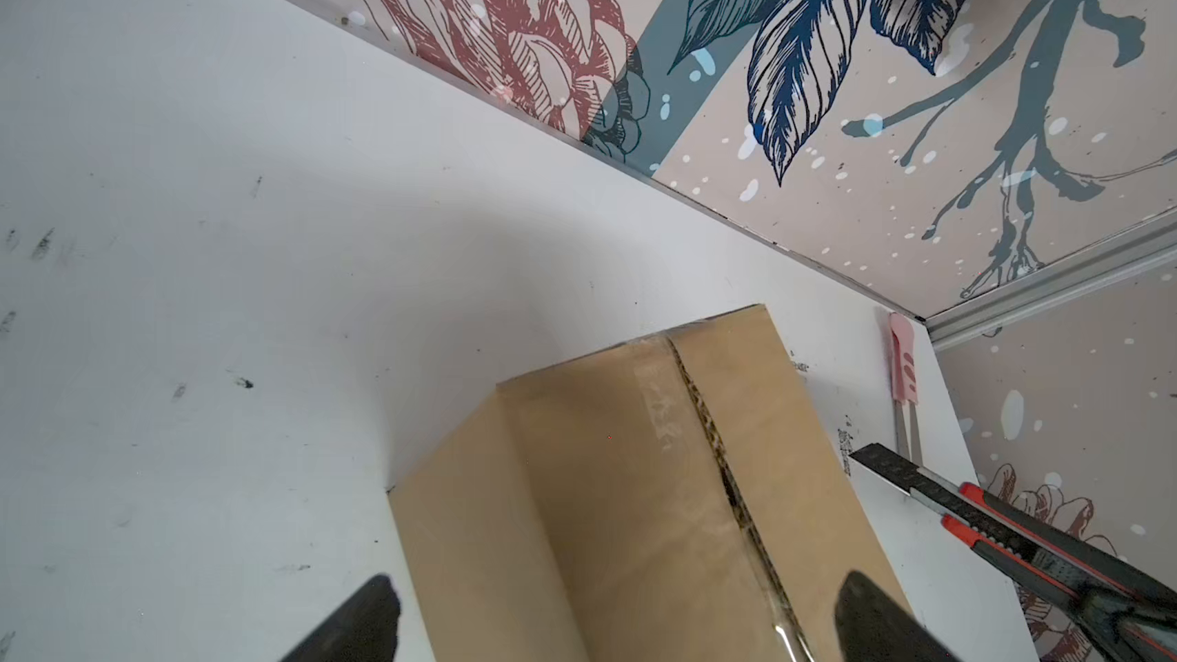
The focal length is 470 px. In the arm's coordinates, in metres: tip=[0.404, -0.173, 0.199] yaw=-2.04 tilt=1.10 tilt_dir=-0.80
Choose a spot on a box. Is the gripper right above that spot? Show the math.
Box: at (633, 525)
Spot straight below the gripper: (549, 602)
Gap right in the image ≈ 0.022 m
Gap up in the image ≈ 0.018 m
Image right, in the arm's axes = (cos(yaw), sin(yaw)) = (cos(-2.04), sin(-2.04)) = (-0.452, -0.892)
Image up, in the arm's axes = (-sin(yaw), cos(yaw)) = (0.892, -0.452)
Move = gap right · image right + gap up · image up = 0.022 · (-0.452, -0.892) + 0.018 · (0.892, -0.452) = (0.006, -0.028) m
Goal = tip + move = (0.404, -0.173) + (0.006, -0.028) = (0.410, -0.201) m
Length of the move = √(0.006² + (-0.028)²) = 0.029 m
Lined up (within 0.02 m)? 0.029 ≥ 0.02, so no
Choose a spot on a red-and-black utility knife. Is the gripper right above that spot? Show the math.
Red-and-black utility knife: at (1157, 626)
Spot straight below the gripper: (549, 602)
Gap right in the image ≈ 0.301 m
Gap up in the image ≈ -0.008 m
Image right, in the arm's axes = (cos(yaw), sin(yaw)) = (cos(-2.04), sin(-2.04)) = (-0.452, -0.892)
Image up, in the arm's axes = (-sin(yaw), cos(yaw)) = (0.892, -0.452)
Move = gap right · image right + gap up · image up = 0.301 · (-0.452, -0.892) + (-0.008) · (0.892, -0.452) = (-0.143, -0.265) m
Goal = tip + move = (0.404, -0.173) + (-0.143, -0.265) = (0.261, -0.438) m
Length of the move = √((-0.143)² + (-0.265)²) = 0.301 m
Lined up (within 0.02 m)? 0.301 ≥ 0.02, so no
